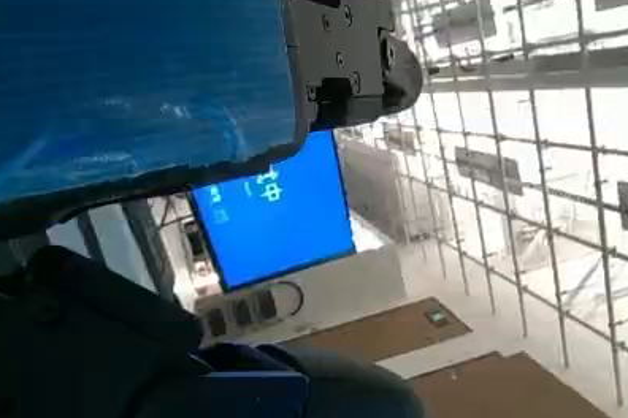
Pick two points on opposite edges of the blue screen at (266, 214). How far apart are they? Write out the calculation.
True span ≈ 33.6 cm
Edges: (205, 235), (344, 189)
Span in pixels = √((344 - 205)² + (235 - 189)²) = 146 px
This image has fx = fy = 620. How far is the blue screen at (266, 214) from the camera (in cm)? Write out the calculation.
Depth = focal length · true span / span in pixels = 620 · 33.6 / 146 = 142.7 cm
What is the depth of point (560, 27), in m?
3.240
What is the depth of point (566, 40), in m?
3.217
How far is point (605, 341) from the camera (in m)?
3.595
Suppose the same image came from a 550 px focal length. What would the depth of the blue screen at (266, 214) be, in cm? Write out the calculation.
Depth = focal length · true span / span in pixels = 550 · 33.6 / 146 = 126.6 cm
